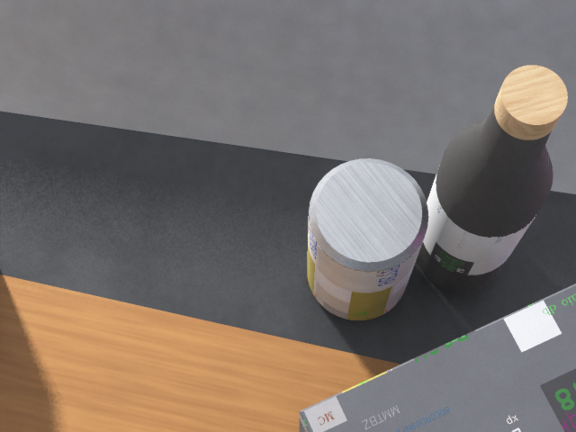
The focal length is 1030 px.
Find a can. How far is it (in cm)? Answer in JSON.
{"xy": [364, 238], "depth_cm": 55.8}
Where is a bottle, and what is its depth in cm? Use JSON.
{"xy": [492, 183], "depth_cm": 52.0}
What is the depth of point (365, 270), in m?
0.556
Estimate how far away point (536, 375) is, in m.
0.435
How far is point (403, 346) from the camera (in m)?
0.662
